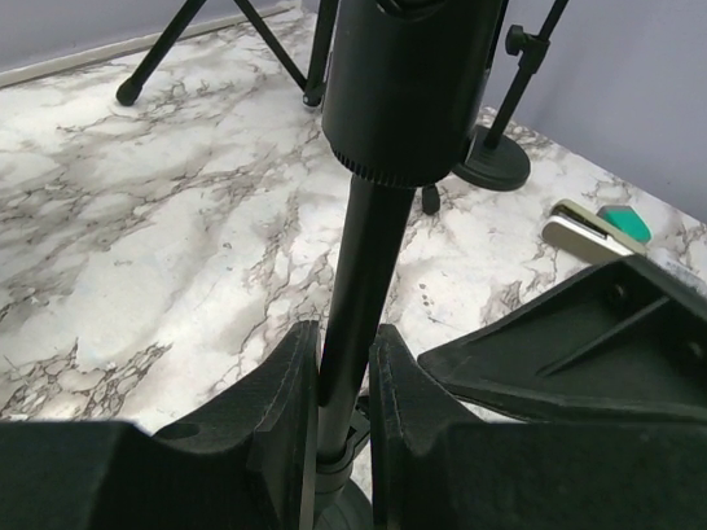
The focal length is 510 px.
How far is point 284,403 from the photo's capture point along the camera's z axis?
3.35 inches

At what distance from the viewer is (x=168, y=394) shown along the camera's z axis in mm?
320

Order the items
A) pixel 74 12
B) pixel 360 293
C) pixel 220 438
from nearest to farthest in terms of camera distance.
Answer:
pixel 220 438 < pixel 360 293 < pixel 74 12

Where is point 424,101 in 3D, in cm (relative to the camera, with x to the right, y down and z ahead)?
(1.0, -2.3, 7.1)

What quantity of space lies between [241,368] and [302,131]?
0.991ft

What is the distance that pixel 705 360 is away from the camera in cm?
14.4

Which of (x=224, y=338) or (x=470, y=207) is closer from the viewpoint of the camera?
(x=224, y=338)

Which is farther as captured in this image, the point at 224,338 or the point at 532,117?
the point at 532,117

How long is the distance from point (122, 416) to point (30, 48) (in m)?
0.434

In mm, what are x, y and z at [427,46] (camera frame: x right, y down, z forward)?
(10, -29, 67)

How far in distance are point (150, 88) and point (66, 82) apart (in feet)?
0.260

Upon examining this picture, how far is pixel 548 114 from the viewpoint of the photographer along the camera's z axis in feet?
2.289

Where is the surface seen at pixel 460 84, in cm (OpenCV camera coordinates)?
(1.5, -2.5, 7.0)

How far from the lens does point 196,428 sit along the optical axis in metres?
0.073

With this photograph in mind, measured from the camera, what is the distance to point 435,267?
455mm

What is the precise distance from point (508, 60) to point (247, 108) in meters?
0.368

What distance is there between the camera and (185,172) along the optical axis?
46.7cm

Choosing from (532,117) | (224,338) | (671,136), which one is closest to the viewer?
(224,338)

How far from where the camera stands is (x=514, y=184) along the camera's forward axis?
569 millimetres

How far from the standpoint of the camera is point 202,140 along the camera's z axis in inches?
19.95

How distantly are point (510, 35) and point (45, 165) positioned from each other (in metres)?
0.438

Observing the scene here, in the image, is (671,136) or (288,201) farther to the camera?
(671,136)

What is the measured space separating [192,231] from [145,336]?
0.106 meters
